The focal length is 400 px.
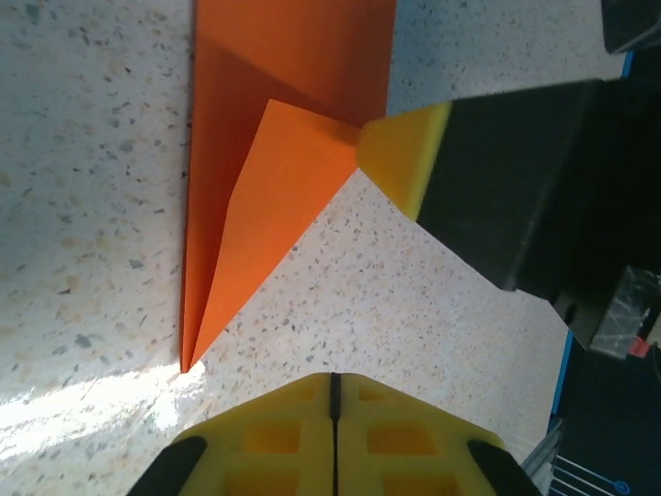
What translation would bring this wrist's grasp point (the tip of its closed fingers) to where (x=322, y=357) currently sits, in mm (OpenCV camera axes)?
(-5, 18, 101)

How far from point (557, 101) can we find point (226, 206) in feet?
0.342

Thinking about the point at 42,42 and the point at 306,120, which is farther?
the point at 306,120

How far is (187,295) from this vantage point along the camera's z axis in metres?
0.135

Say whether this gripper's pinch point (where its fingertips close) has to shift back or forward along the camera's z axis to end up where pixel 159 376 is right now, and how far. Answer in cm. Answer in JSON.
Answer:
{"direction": "forward", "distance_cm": 4.3}

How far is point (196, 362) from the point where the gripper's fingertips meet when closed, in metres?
0.071

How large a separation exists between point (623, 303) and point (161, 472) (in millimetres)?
104

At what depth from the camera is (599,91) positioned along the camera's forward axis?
0.327 feet

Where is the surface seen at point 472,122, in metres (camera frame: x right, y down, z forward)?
(0.039, -0.034, 0.109)

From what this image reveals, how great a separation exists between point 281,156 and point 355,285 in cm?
8.0

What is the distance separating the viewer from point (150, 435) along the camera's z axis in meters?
0.137

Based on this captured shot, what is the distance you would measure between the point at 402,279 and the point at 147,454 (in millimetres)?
149

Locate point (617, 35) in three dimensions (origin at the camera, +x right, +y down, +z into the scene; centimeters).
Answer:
(9.8, -7.3, 13.7)

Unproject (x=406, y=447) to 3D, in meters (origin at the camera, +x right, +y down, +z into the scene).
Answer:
(0.014, 0.037, 0.073)

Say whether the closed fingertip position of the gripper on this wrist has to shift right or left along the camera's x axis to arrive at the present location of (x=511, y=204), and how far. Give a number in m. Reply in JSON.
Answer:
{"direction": "right", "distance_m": 0.048}

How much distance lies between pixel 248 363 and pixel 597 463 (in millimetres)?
652

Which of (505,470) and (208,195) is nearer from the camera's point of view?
(505,470)

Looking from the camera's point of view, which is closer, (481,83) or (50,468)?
(50,468)

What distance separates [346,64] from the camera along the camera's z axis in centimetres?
16.8

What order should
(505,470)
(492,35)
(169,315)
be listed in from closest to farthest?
(505,470) < (169,315) < (492,35)

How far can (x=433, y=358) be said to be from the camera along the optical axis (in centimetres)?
27.5

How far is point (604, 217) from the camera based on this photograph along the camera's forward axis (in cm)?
10.9

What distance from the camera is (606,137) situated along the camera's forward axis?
0.347 feet

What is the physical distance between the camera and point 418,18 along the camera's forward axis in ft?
0.649

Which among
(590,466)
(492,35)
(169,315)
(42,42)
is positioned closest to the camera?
(42,42)

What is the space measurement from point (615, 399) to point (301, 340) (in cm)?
58.9

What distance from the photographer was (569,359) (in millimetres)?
571
